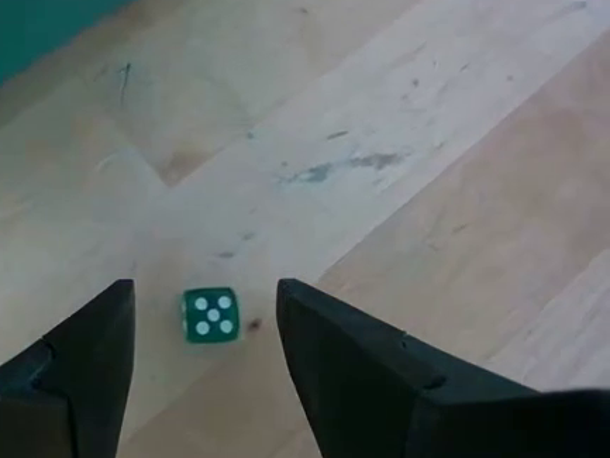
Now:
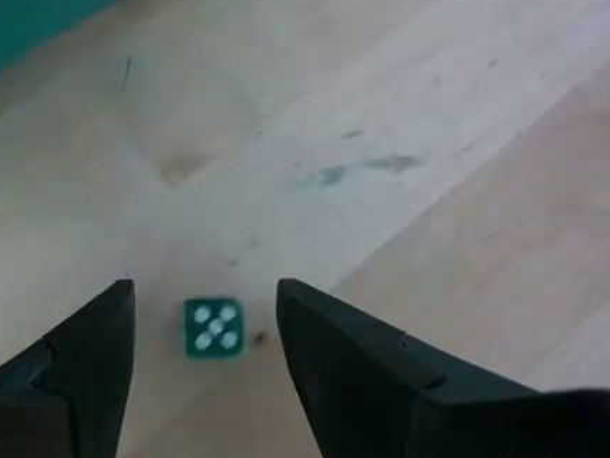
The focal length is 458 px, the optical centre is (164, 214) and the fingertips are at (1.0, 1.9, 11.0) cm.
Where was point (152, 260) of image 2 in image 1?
[152, 255]
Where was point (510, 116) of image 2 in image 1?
[481, 116]
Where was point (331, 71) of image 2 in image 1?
[317, 75]
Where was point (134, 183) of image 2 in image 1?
[134, 185]
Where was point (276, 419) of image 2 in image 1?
[270, 399]
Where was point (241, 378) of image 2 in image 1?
[237, 363]
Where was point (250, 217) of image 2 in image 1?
[243, 213]
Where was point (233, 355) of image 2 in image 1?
[229, 342]
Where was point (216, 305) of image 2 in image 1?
[213, 296]
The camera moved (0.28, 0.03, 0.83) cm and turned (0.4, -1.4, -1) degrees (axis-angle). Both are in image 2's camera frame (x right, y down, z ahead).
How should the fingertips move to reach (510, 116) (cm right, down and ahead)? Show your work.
Same point in image 1: (481, 116)
Lens distortion: small
Without the rotation = (481, 116) rotated by (-0.4, 1.4, 1) degrees = (499, 123)
Shift in x = 499 - 510 = -11 px
Pixels from centre = 499 - 164 = 335 px
Depth = (focal length * move right - pixels from centre * move ahead) / shift = (458 * 0.28 - 335 * 0.83) / (-11) = (128.24 - 278.05) / (-11) = -149.81 / (-11) = 13.6 cm
Right of the camera ≈ 10.4 cm
Down from the camera ≈ -3.0 cm
Offset = (right, down, depth) - fingertips = (10.4, -3.0, 13.6) - (1.0, 1.9, 11.0) = (9.4, -4.9, 2.6) cm
Would closing now pinch that exact spot? no
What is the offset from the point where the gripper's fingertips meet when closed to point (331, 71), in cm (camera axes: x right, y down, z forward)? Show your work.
Same point in image 1: (317, 75)
Lens distortion: small
Without the rotation = (317, 75) rotated by (-0.4, 1.4, 1) degrees = (332, 80)
Shift in y = 80 - 71 = 9 px, too small to triangulate
Depth by eye ≈ 13.3 cm
Right of the camera = (x - centre x) * depth / focal length = (331 - 164) * 13.3 / 458 = 4.8 cm
Down from the camera = (y - centre y) * depth / focal length = (71 - 214) * 13.3 / 458 = -4.2 cm
Offset = (right, down, depth) - fingertips = (4.8, -4.2, 13.3) - (1.0, 1.9, 11.0) = (3.8, -6.1, 2.3) cm
Would closing now pinch that exact spot? no
